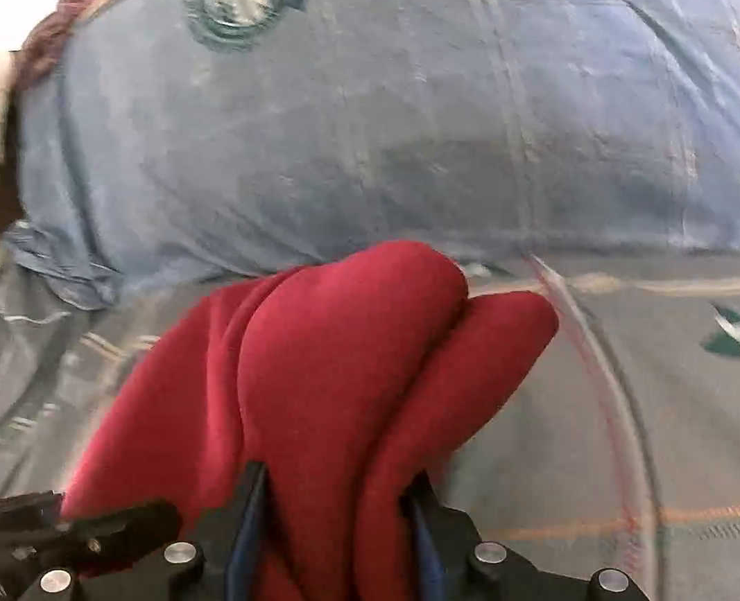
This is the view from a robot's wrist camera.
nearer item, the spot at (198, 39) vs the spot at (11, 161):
the spot at (198, 39)
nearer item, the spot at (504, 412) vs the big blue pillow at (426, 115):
the spot at (504, 412)
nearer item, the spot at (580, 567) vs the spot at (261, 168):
the spot at (580, 567)
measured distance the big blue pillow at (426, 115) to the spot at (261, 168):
182 mm
